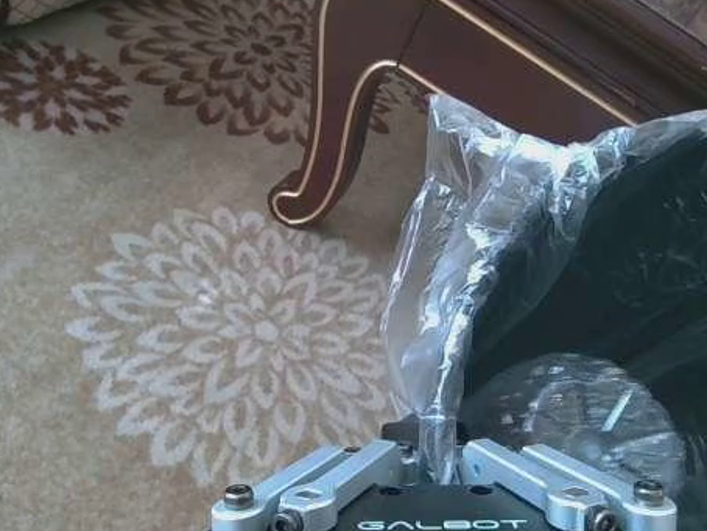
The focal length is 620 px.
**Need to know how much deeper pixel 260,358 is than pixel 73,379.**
0.102 m.

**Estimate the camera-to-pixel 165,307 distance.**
0.771 m.

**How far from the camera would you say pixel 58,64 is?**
0.986 m.

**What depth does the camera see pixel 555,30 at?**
0.628 m.

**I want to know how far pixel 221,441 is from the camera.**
0.681 m.

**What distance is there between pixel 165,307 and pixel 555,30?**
0.547 m.

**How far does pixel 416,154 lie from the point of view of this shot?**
1.214 m.

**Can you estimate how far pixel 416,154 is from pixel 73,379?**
0.770 m.

